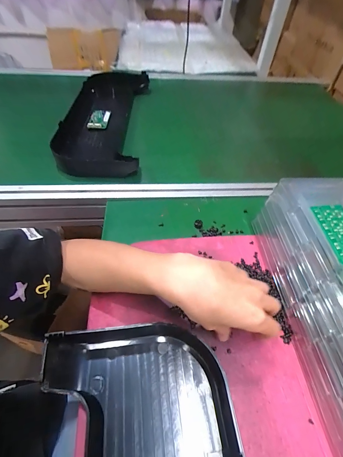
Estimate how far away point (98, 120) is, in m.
0.68
